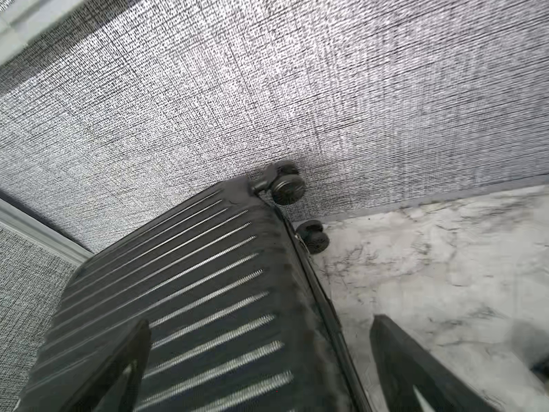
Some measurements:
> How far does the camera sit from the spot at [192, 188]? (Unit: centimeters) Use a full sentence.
Measured from the camera, the spot at [192, 188] is 47.4 centimetres away.
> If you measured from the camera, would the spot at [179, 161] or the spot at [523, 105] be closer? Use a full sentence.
Of the spot at [179, 161] and the spot at [523, 105], the camera is closer to the spot at [523, 105].
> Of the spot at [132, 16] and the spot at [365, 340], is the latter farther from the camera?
Yes
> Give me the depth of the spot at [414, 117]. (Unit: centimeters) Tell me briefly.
The spot at [414, 117] sits 34.4 centimetres from the camera.
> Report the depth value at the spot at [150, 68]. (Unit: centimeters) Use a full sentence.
From where the picture was taken, the spot at [150, 68] is about 31.0 centimetres away.
